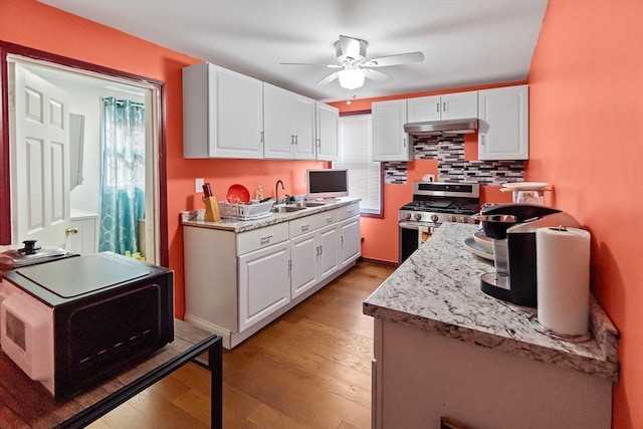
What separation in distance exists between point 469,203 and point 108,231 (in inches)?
159

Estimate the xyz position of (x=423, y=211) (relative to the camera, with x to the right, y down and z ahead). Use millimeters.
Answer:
(1120, -33, 3604)

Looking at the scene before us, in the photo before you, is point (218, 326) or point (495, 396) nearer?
point (495, 396)

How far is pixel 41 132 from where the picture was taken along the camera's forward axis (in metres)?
2.04

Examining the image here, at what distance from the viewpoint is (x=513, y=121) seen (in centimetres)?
321

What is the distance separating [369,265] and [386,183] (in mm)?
1119

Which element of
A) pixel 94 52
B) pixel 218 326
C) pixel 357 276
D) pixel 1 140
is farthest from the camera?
pixel 357 276

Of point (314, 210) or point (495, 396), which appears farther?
point (314, 210)

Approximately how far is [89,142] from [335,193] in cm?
280

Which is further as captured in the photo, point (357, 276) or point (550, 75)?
point (357, 276)

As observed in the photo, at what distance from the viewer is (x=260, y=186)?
3514mm

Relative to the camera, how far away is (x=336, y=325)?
9.12ft

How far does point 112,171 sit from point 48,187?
1.65 meters

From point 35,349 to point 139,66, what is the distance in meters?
2.12

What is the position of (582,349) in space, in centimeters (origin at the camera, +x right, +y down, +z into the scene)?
(54, 28, 69)

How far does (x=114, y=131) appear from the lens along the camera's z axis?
11.9ft

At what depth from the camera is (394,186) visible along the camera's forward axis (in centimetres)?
426

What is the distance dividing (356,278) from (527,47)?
2751 mm

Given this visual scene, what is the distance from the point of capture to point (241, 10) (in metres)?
1.95

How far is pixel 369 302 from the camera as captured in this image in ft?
3.05

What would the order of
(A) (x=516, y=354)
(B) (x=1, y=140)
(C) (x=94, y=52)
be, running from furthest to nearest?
(C) (x=94, y=52) > (B) (x=1, y=140) > (A) (x=516, y=354)

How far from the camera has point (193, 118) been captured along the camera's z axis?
2.56 m

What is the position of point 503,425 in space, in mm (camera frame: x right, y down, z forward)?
(422, 489, 760)
